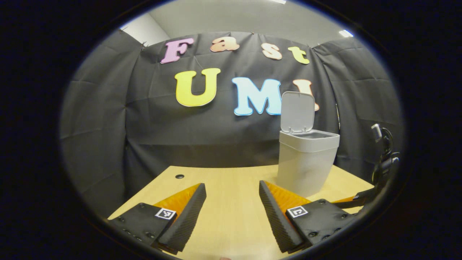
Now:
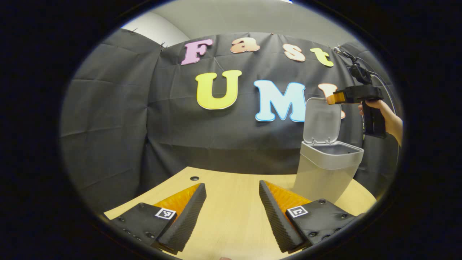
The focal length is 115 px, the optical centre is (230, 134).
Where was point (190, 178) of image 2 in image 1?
[175, 176]
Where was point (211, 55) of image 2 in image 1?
[191, 54]
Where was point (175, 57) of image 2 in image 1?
[155, 56]
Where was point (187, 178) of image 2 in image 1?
[172, 177]
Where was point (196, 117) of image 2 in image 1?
[175, 115]
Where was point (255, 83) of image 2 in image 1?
[233, 80]
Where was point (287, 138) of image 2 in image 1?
[265, 131]
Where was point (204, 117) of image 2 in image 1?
[183, 114]
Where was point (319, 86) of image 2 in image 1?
[293, 81]
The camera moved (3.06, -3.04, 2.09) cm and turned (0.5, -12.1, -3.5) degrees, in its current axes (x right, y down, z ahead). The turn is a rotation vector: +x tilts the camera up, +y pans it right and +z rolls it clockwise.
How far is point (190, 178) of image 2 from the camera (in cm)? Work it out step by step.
In image 1: (175, 176)
Lens distortion: too large to triangulate
Depth by eye ~ 69.4 cm
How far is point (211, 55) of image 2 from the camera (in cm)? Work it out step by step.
In image 1: (191, 54)
Lens distortion: too large to triangulate
Depth by eye ~ 77.1 cm
